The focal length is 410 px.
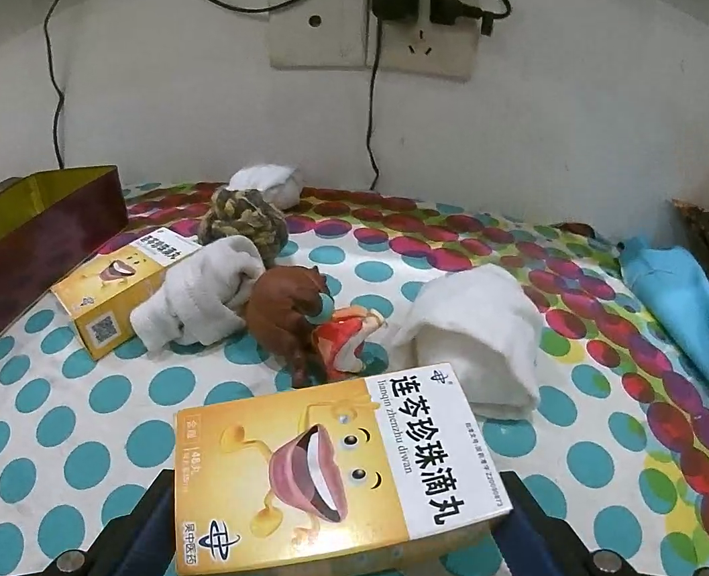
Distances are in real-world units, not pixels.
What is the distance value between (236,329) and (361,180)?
0.741 ft

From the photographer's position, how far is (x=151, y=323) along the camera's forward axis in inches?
7.27

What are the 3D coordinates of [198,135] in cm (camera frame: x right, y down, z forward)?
(-15.5, -16.2, 38.4)

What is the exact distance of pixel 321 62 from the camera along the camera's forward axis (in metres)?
0.322

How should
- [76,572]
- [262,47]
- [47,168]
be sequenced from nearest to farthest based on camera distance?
[76,572]
[262,47]
[47,168]

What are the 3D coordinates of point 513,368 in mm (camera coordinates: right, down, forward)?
(63, 30, 151)

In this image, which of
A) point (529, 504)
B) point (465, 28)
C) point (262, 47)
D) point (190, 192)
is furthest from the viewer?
point (190, 192)

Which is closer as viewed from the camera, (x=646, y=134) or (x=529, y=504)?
(x=529, y=504)

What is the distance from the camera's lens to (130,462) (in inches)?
5.62

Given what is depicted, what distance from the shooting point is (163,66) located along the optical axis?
34.6 centimetres

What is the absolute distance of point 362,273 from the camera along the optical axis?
26.4 cm

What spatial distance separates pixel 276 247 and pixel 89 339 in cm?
11.9

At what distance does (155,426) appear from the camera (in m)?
0.159

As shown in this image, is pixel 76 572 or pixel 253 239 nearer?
pixel 76 572

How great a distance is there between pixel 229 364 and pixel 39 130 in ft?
1.605

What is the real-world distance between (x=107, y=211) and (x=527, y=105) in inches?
14.10

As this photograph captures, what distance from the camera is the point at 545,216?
355 millimetres

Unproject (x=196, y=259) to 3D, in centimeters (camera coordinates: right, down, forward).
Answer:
(-7.7, -1.6, 19.4)

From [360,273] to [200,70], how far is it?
0.268m

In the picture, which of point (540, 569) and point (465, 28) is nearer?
point (540, 569)

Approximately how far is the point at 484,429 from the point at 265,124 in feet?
1.076

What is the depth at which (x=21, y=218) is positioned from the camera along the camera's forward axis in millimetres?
332

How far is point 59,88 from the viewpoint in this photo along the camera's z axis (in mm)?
369
